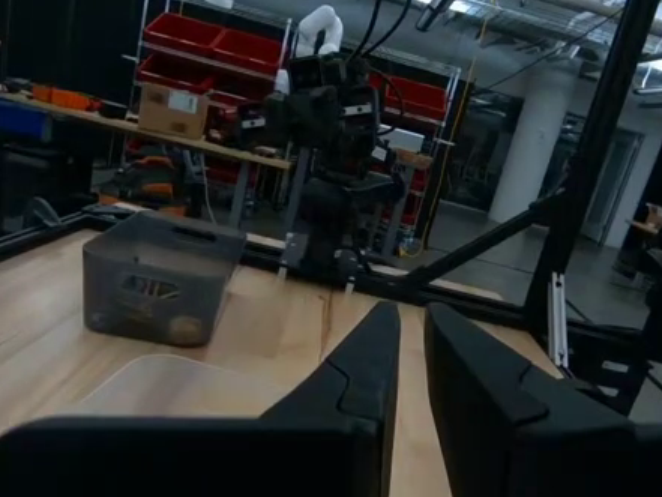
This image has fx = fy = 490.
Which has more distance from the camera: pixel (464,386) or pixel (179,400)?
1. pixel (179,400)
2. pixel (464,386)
1. pixel (179,400)
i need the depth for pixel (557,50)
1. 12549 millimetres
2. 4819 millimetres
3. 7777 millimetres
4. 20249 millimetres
2. 4819 millimetres
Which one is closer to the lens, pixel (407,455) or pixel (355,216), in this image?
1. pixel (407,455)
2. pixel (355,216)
1. pixel (407,455)
